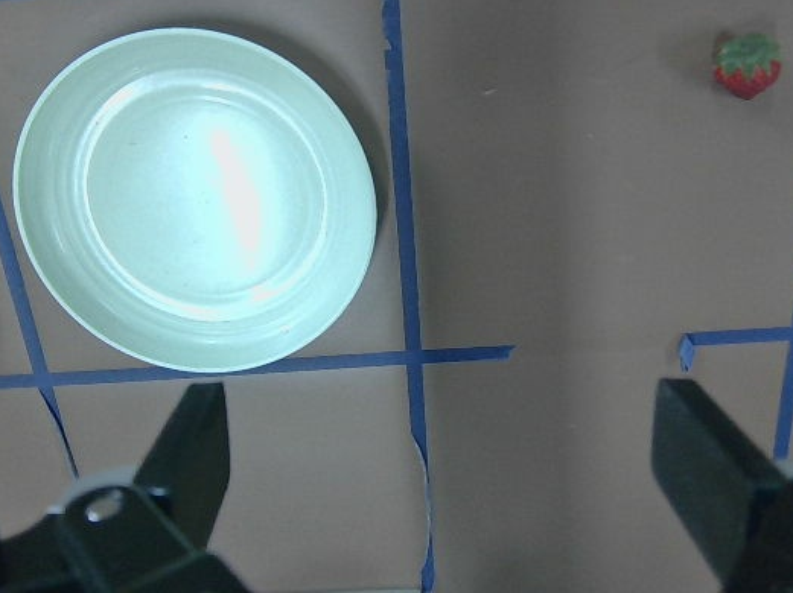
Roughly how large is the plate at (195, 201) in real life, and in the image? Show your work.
Physical size ~ 19.6 cm
Opposite edges: (14, 200), (373, 200)
Apparent size = 373 - 14 = 359 px
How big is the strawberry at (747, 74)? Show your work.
Physical size ~ 3.2 cm
Opposite edges: (747, 35), (747, 99)
Apparent size = 99 - 35 = 64 px
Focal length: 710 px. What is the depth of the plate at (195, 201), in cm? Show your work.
Depth = focal length * physical size / apparent size = 710 * 19.6 / 359 = 38.8 cm
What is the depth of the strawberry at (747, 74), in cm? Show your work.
Depth = focal length * physical size / apparent size = 710 * 3.2 / 64 = 35.5 cm
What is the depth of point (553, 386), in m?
0.454
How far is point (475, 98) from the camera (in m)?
0.390
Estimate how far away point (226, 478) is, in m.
0.143
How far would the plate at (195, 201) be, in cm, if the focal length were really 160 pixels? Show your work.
Depth = focal length * physical size / apparent size = 160 * 19.6 / 359 = 8.7 cm
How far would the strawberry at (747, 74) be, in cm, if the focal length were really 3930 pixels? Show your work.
Depth = focal length * physical size / apparent size = 3930 * 3.2 / 64 = 196.5 cm
